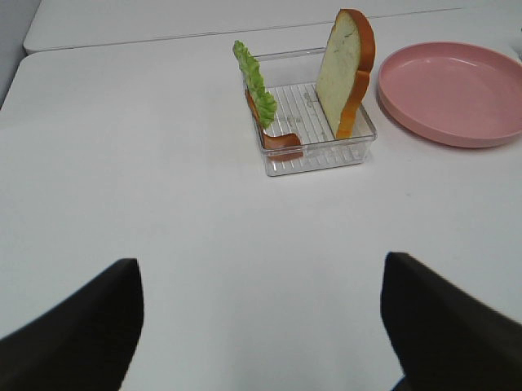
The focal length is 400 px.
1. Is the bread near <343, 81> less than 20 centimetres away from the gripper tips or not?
Nope
